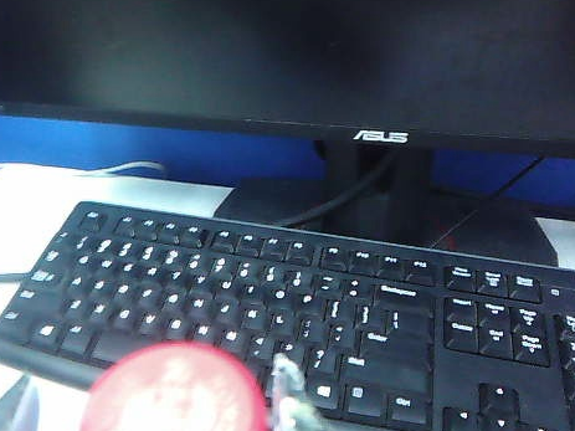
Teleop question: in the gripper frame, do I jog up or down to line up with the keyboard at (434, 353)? down
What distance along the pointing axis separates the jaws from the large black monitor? around 0.236 metres
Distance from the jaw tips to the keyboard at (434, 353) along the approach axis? around 0.168 metres
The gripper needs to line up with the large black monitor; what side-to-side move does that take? right 0.100 metres
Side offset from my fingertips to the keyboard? right 0.140 metres
